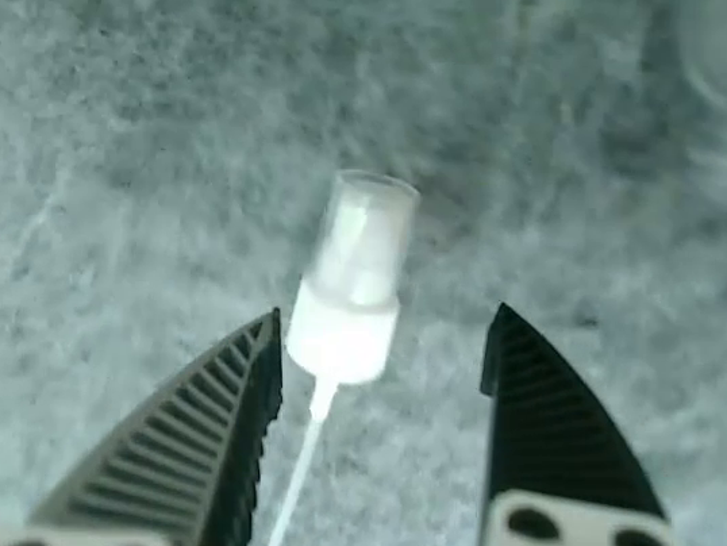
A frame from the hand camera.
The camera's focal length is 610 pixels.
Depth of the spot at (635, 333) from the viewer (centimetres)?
16.7

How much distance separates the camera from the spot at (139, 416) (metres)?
0.098

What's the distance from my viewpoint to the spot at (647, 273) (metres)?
0.160

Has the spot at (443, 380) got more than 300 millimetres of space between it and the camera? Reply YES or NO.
NO

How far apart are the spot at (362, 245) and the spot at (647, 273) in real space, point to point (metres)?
0.075

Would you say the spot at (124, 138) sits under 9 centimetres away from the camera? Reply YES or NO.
NO

